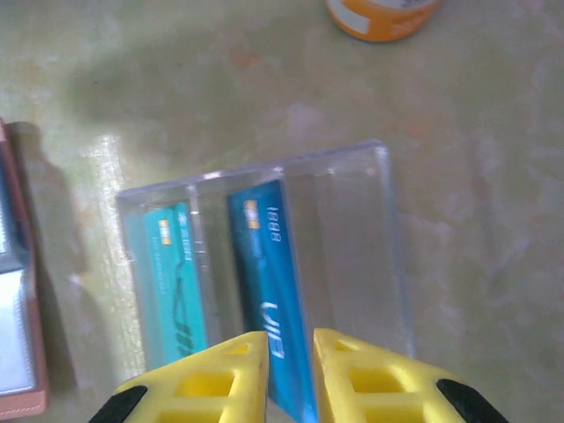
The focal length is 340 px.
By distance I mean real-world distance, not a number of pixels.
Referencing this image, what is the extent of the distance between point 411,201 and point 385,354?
10.3 cm

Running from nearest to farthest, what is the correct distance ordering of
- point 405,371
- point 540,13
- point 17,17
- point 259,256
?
point 405,371, point 259,256, point 540,13, point 17,17

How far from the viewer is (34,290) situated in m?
0.181

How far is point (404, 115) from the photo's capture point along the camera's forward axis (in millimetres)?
163

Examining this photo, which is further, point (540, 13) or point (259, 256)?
point (540, 13)

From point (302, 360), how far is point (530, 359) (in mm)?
121

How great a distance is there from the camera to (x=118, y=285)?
18.2 cm

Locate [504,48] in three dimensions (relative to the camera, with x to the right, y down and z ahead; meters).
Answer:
(0.102, -0.076, 0.157)

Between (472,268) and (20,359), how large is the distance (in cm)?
23.0

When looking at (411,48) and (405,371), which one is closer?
(405,371)

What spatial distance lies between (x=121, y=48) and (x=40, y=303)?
5.74 inches

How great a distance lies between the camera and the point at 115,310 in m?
0.183

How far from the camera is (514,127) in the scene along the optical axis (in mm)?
157

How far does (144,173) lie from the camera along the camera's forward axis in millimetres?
179

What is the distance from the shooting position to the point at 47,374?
179 millimetres

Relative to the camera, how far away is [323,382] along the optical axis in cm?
7.0

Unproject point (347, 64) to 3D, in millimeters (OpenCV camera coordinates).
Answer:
(31, -72, 166)

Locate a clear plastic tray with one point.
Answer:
(352, 239)
